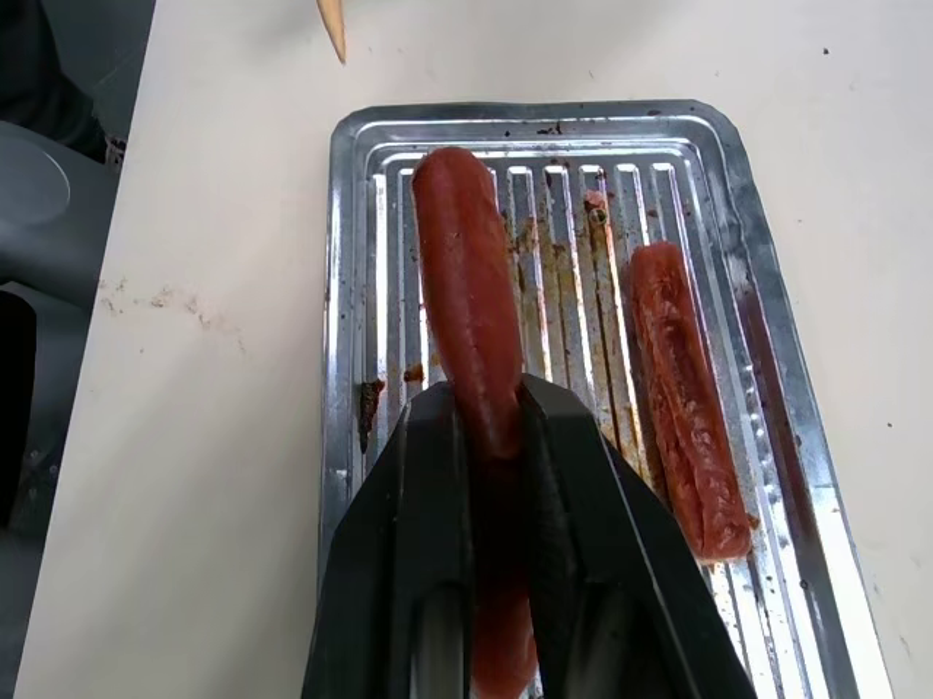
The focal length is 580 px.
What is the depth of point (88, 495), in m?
0.16
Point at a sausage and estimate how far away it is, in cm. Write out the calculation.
Position in the image: (704, 494)
Edges: (643, 248), (722, 560)
Apparent span = sqrt((722 - 643)^2 + (560 - 248)^2) = 322 px
Physical span: about 9.4 cm
Distance = focal length * physical span / apparent span = 580 * 9.4 / 322 = 16.9 cm
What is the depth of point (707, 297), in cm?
18.5
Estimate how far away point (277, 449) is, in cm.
17.5
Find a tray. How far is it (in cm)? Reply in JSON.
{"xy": [665, 163], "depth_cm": 20.5}
